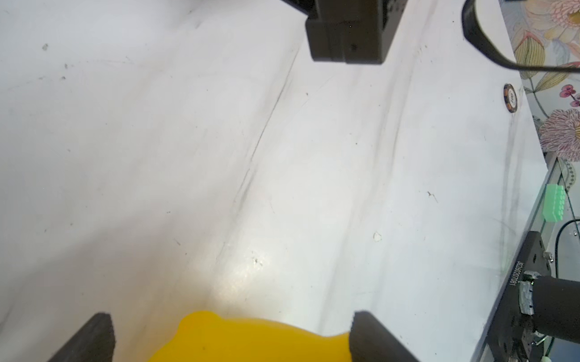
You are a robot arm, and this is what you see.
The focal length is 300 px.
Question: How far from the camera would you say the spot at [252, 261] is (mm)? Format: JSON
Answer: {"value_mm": 177}

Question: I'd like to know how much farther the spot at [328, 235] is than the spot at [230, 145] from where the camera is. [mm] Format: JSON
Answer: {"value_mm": 51}

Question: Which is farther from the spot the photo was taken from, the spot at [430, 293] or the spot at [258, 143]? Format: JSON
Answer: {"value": "spot at [430, 293]"}

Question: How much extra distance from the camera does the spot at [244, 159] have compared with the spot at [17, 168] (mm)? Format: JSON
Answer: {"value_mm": 76}

